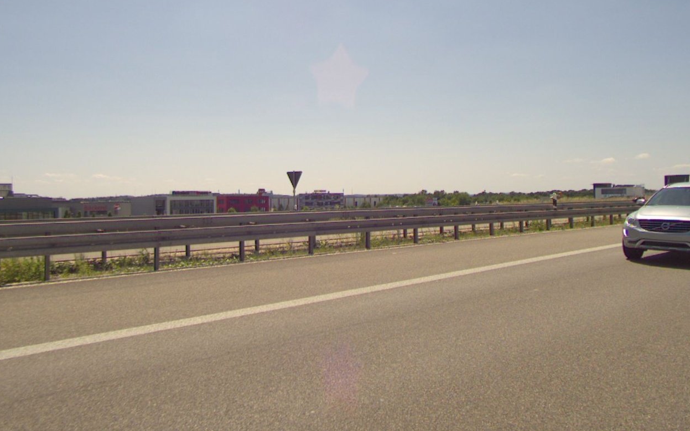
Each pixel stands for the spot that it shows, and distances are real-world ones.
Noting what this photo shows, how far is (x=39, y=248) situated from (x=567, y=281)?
851 cm

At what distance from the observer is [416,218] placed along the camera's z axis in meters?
15.5

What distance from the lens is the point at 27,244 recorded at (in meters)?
8.58

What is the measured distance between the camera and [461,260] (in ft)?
37.5

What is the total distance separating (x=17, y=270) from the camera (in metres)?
9.30

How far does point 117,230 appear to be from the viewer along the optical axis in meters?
11.8

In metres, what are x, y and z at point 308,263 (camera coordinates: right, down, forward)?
(-0.73, 0.89, 10.78)

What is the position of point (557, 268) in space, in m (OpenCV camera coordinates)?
(3.83, 0.92, 10.45)

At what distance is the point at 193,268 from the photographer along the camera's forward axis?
9.99 m

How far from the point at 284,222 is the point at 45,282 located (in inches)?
294

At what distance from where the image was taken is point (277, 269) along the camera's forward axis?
32.4ft

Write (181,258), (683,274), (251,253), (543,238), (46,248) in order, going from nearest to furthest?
(46,248) < (683,274) < (181,258) < (251,253) < (543,238)

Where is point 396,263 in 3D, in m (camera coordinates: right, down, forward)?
(0.98, 0.89, 10.97)

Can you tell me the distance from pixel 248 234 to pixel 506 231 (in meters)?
11.0

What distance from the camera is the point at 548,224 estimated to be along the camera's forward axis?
22.6 metres

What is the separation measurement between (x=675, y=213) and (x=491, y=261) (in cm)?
369

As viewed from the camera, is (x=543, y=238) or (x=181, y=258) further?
(x=543, y=238)

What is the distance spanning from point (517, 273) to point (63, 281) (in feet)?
24.7

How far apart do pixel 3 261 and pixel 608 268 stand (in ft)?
35.0

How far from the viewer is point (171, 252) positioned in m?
13.0

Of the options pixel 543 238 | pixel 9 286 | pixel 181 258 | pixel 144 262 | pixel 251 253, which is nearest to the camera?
pixel 9 286

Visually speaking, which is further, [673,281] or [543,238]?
[543,238]

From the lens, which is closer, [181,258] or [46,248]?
[46,248]
